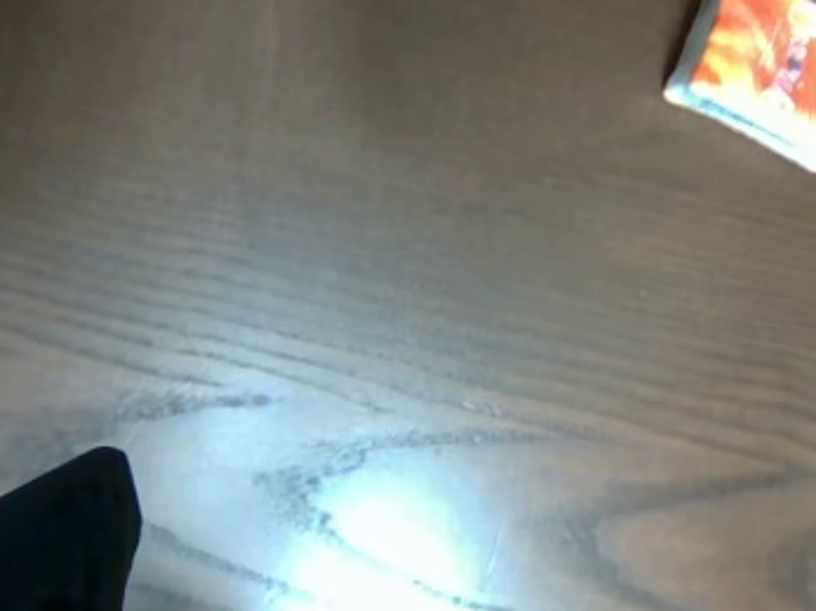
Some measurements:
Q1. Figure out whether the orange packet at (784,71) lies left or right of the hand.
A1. Going by the photo, right.

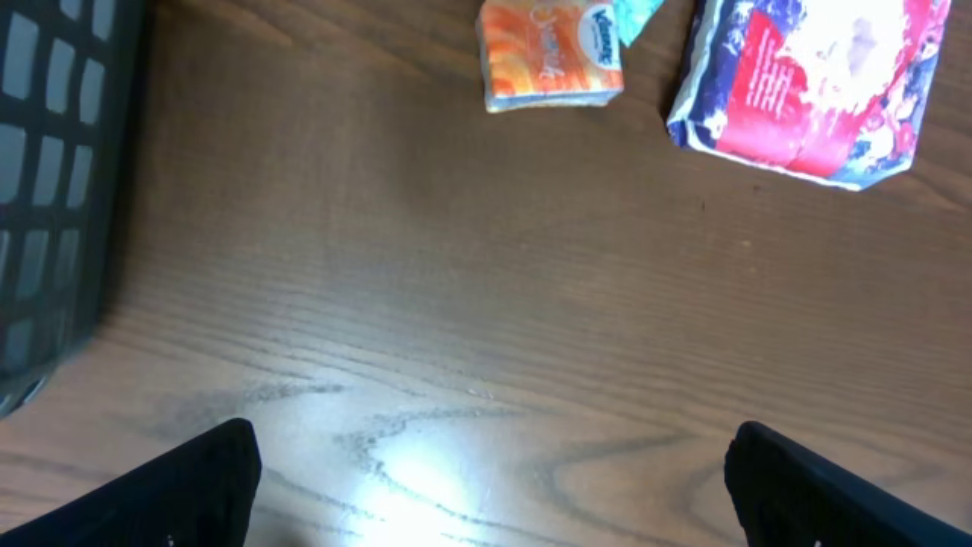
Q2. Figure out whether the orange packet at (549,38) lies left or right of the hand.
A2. Going by the photo, right.

